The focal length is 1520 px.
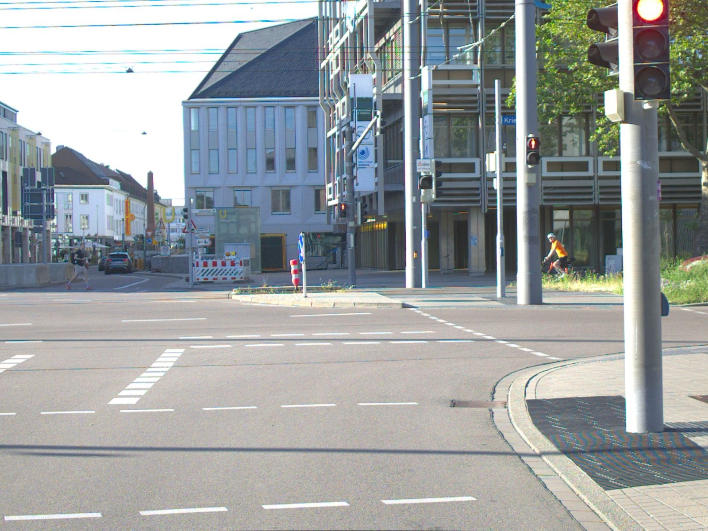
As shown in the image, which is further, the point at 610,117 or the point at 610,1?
the point at 610,117

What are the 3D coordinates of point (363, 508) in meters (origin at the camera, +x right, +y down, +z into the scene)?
(0.05, 1.36, 8.55)

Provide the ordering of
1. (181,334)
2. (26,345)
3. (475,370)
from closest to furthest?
(475,370) < (26,345) < (181,334)

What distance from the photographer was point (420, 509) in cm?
853

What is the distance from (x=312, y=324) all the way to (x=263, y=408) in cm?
1163

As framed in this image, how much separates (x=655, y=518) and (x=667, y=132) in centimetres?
5996

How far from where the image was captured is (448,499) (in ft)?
28.9

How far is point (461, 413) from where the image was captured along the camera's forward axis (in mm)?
13006

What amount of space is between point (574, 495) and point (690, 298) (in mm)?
21649

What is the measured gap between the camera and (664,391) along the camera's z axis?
14.4 m

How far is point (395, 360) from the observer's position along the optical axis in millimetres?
18386

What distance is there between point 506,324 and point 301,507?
53.3 feet

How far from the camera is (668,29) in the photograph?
57.4m

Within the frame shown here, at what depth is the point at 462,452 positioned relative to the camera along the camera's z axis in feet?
35.1

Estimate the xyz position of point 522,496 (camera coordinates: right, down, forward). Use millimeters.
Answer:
(993, 1349, 8923)

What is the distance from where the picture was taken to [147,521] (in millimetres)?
8082

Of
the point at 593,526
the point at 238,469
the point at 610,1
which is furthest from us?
the point at 610,1

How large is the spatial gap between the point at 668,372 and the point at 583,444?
216 inches

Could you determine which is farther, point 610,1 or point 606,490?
point 610,1

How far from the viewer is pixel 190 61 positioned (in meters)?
36.8

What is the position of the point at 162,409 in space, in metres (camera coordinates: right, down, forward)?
(-1.67, 1.25, 13.19)

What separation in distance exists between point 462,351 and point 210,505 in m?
11.3

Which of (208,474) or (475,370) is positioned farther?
(475,370)
